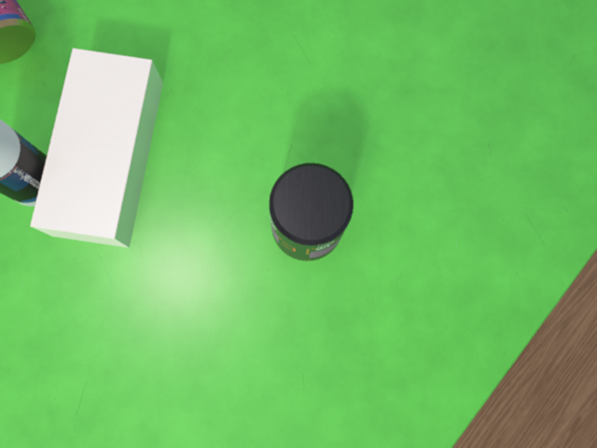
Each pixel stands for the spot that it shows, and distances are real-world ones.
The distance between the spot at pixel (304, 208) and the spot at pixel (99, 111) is 233 mm.
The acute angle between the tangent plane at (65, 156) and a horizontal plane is 0 degrees.
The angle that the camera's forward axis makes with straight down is 11 degrees.
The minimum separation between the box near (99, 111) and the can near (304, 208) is 141 mm.
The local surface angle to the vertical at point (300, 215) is 90 degrees.
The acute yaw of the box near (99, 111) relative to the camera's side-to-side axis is 82 degrees.
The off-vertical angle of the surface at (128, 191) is 2 degrees.
